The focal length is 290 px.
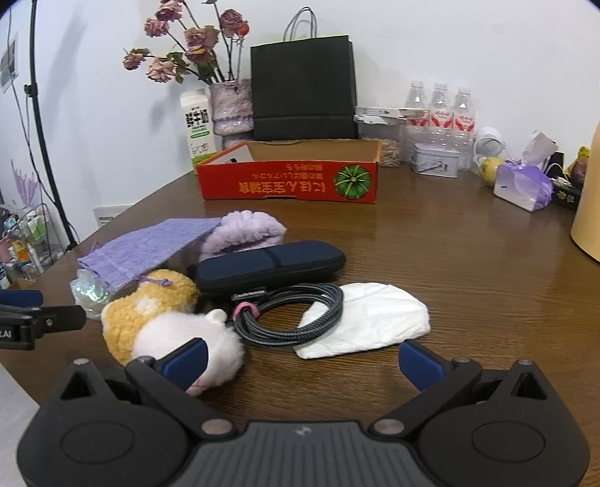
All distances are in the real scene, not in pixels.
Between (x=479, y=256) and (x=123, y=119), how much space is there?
118.1cm

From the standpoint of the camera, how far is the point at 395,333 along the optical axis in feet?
0.671

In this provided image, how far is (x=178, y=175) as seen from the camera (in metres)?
0.962

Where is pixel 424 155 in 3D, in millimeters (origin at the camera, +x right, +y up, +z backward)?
(275, 202, -591)

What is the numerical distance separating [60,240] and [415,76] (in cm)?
199.6

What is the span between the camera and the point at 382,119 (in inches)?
23.59

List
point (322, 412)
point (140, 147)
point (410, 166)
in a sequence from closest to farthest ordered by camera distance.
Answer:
1. point (322, 412)
2. point (410, 166)
3. point (140, 147)

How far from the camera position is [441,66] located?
22.93 inches

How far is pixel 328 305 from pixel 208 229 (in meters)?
0.148

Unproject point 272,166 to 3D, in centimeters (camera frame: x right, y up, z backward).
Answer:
(-4.5, 12.7, -46.9)

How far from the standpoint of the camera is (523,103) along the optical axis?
0.543m

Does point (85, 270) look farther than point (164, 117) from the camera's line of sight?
No

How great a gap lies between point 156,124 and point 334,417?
104.4 cm

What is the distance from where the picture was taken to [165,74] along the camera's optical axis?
57.3cm

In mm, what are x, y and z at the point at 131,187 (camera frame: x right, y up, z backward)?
(-689, 245, -1049)

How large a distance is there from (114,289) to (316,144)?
55.1 centimetres

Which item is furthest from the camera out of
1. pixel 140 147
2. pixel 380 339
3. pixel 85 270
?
pixel 140 147

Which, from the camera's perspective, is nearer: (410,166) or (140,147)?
(410,166)

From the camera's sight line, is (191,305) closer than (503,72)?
Yes

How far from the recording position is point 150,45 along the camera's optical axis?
0.734 metres

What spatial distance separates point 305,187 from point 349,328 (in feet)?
1.016

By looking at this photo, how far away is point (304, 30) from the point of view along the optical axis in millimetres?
632

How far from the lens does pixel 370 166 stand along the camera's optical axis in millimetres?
429
